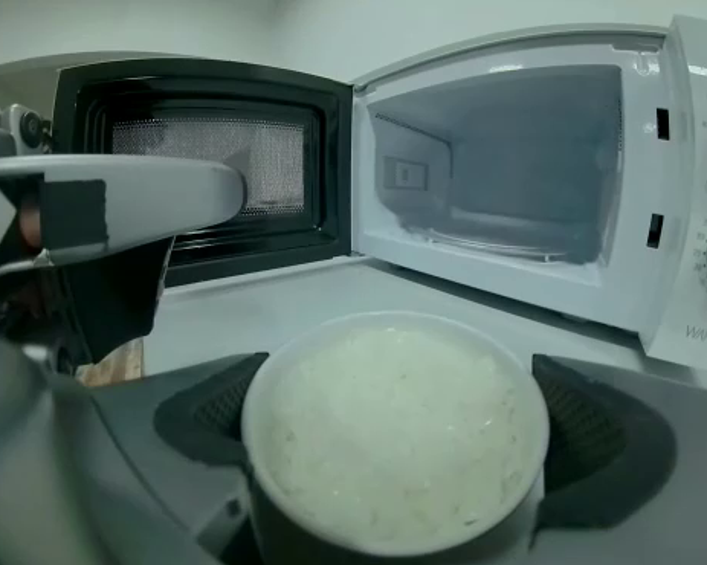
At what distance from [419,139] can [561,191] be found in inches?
10.62

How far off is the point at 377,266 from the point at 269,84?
0.853 ft

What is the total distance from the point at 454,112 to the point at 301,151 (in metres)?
0.213

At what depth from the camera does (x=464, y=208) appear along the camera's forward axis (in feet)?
1.417

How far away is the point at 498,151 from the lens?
334mm

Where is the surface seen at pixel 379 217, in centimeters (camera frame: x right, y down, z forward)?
(3.6, -9.4, 32.3)

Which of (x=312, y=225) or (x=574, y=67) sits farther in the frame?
(x=312, y=225)

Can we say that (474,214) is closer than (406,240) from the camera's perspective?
No

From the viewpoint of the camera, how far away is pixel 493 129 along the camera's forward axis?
282mm

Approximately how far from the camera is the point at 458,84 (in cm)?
15.6

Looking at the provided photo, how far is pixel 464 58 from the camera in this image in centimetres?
13.5

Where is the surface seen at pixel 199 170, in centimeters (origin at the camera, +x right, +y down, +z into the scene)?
(-5.6, -3.7, 7.0)

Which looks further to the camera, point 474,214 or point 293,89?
point 474,214

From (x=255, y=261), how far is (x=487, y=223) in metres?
0.413

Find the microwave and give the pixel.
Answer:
(600, 191)

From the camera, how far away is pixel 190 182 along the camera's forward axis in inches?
2.68

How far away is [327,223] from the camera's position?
290 mm

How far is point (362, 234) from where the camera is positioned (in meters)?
0.309
